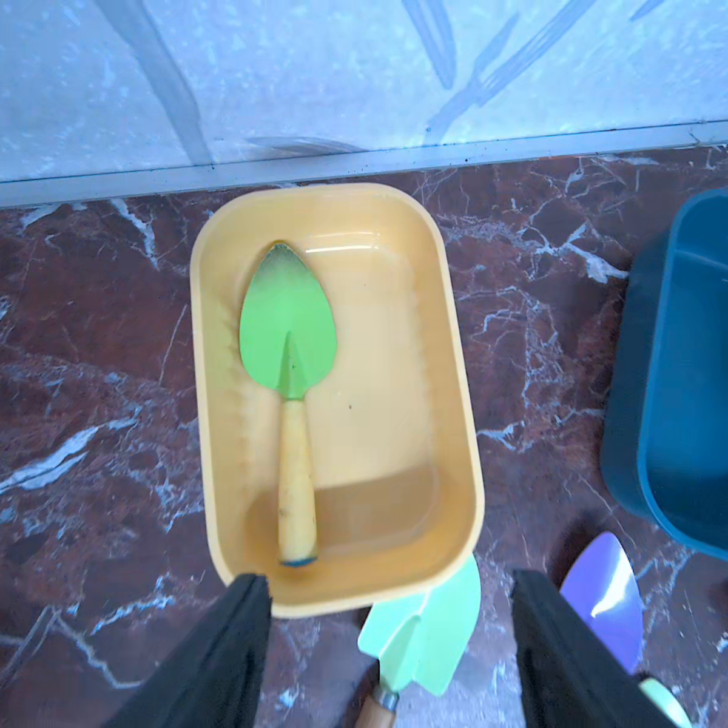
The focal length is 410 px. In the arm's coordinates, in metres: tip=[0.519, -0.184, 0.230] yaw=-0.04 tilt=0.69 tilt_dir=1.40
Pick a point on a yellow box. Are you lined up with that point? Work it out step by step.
Yellow box: pixel (377, 411)
Where the gripper would land, going straight down: (356, 499)
Error right in the picture ≈ 0.014 m
Error up in the picture ≈ 0.061 m
Picture right, in the arm's axes = (cos(yaw), sin(yaw)) = (cos(-0.04), sin(-0.04)) = (0.999, -0.040)
Picture up, in the arm's axes = (-sin(yaw), cos(yaw)) = (0.040, 0.999)
Move = error right · picture right + error up · picture up = 0.014 · (0.999, -0.040) + 0.061 · (0.040, 0.999) = (0.016, 0.060) m
Target = tip + move = (0.519, -0.184) + (0.016, 0.060) = (0.535, -0.124) m
Distance to move = √(0.016² + 0.060²) = 0.062 m
Lined up (within 0.02 m)? 0.062 ≥ 0.02, so no
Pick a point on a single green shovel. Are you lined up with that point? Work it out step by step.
Single green shovel: pixel (292, 341)
Where the gripper would land, going straight down: (356, 499)
Error right in the picture ≈ -0.051 m
Error up in the picture ≈ 0.108 m
Picture right, in the arm's axes = (cos(yaw), sin(yaw)) = (cos(-0.04), sin(-0.04)) = (0.999, -0.040)
Picture up, in the arm's axes = (-sin(yaw), cos(yaw)) = (0.040, 0.999)
Move = error right · picture right + error up · picture up = -0.051 · (0.999, -0.040) + 0.108 · (0.040, 0.999) = (-0.047, 0.110) m
Target = tip + move = (0.519, -0.184) + (-0.047, 0.110) = (0.472, -0.074) m
Distance to move = √((-0.047)² + 0.110²) = 0.120 m
Lined up (within 0.02 m)? 0.120 ≥ 0.02, so no
